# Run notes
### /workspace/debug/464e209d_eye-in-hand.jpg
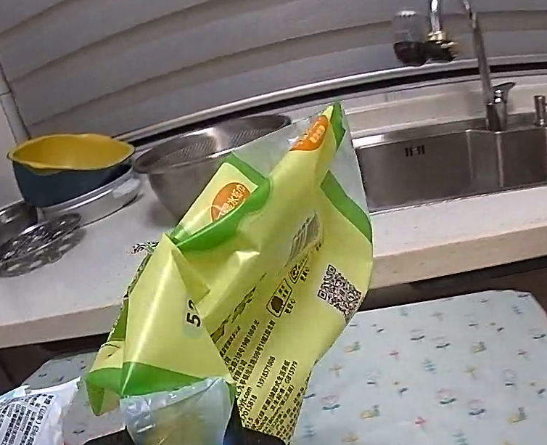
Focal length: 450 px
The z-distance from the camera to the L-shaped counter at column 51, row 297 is 59 cm.
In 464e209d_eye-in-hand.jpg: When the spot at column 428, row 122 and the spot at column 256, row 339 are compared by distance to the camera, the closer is the spot at column 256, row 339.
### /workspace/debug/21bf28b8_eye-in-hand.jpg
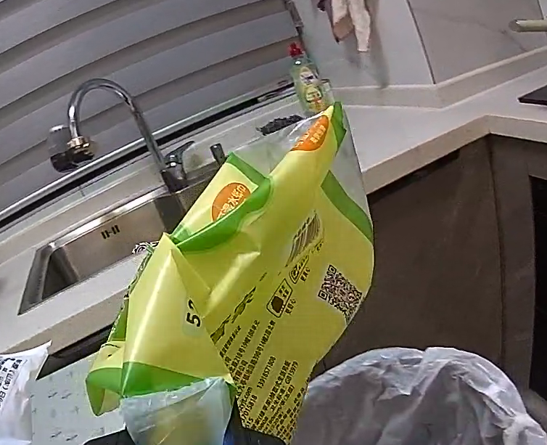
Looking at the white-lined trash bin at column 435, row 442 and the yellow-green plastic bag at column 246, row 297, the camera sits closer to the yellow-green plastic bag.
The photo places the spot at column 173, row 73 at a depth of 119 cm.
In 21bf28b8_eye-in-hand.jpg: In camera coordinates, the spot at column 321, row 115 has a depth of 16 cm.
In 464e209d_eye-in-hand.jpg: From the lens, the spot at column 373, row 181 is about 96 cm away.
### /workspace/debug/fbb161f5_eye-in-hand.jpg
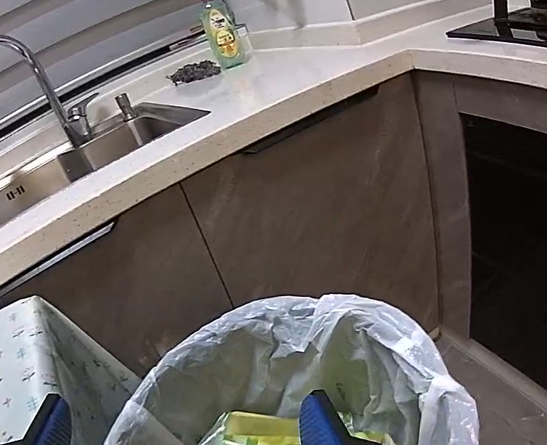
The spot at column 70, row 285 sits 59 cm from the camera.
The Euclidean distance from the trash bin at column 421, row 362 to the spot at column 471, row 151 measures 65 cm.
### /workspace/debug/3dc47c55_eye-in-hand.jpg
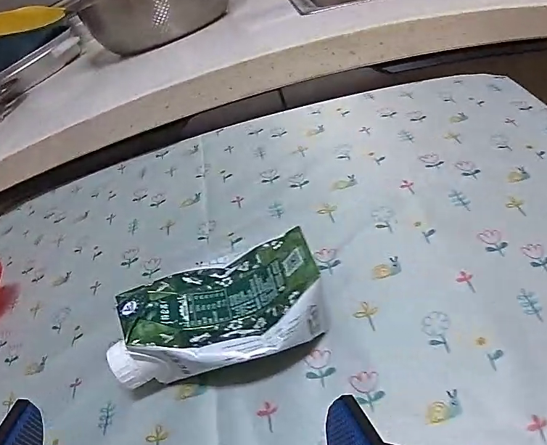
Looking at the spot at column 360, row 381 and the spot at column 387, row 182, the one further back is the spot at column 387, row 182.
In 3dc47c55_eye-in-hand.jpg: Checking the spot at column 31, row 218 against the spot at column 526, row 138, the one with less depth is the spot at column 526, row 138.
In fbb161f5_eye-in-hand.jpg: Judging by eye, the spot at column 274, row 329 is 35 cm from the camera.
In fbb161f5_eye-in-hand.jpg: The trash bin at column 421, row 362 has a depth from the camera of 28 cm.
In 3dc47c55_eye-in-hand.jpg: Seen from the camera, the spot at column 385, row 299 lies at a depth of 25 cm.
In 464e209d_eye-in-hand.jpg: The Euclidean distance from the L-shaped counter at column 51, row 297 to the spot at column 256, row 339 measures 55 cm.
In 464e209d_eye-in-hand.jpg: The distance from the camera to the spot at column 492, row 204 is 55 cm.
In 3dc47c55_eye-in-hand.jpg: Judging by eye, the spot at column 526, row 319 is 21 cm from the camera.
